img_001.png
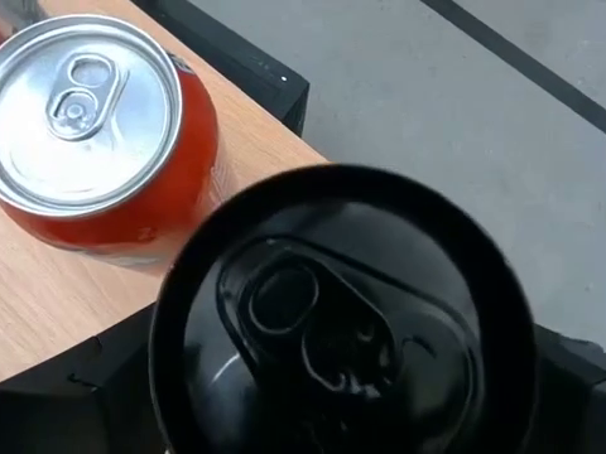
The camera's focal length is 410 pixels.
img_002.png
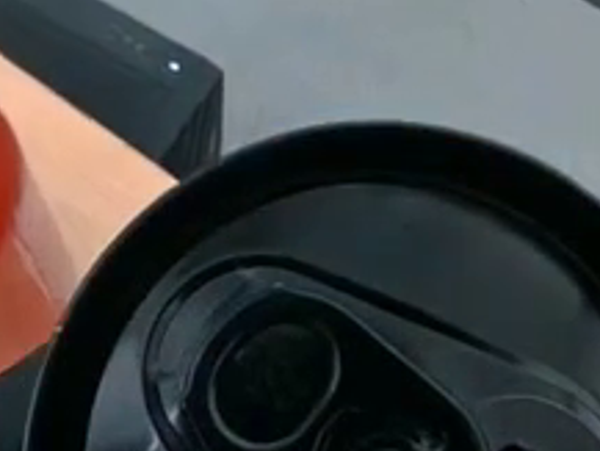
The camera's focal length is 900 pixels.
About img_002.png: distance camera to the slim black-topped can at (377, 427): 0.072 m
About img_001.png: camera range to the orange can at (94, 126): 0.099 m
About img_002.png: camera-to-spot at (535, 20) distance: 1.621 m
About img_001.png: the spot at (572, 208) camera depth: 1.339 m
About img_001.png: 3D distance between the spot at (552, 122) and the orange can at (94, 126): 1.601 m
